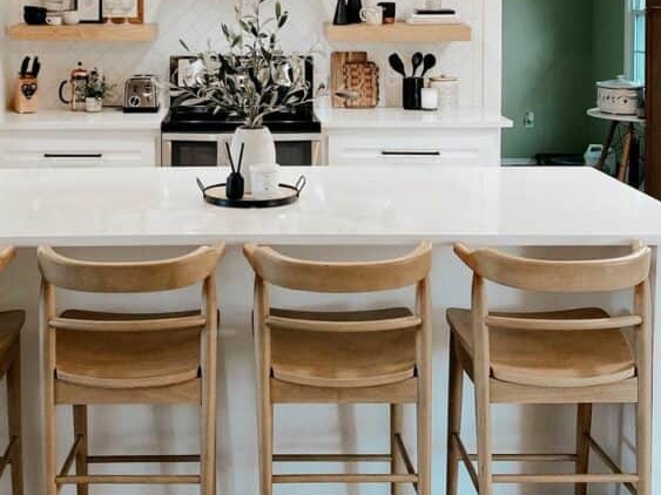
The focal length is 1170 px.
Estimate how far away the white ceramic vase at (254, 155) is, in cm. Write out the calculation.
Endpoints: (247, 127), (247, 178)
Physical size ≈ 15.2 cm
Size in pixels = 178 − 127 = 51 px
Distance from the camera = focal length × physical size ÷ size in pixels = 1170 × 15.2 ÷ 51 = 348.7 cm
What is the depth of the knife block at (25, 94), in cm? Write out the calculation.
Endpoints: (28, 75), (28, 114)
Physical size ≈ 20.0 cm
Size in pixels = 114 − 75 = 39 px
Distance from the camera = focal length × physical size ÷ size in pixels = 1170 × 20.0 ÷ 39 = 600.0 cm
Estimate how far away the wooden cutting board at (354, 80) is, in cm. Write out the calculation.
Endpoints: (354, 51), (354, 109)
Physical size ≈ 30.7 cm
Size in pixels = 109 − 51 = 58 px
Distance from the camera = focal length × physical size ÷ size in pixels = 1170 × 30.7 ÷ 58 = 619.3 cm
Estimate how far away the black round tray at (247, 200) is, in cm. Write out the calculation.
Endpoints: (198, 189), (305, 185)
Physical size ≈ 31.9 cm
Size in pixels = √((305 − 198)² + (189 − 185)²) = 107 px
Distance from the camera = focal length × physical size ÷ size in pixels = 1170 × 31.9 ÷ 107 = 348.8 cm
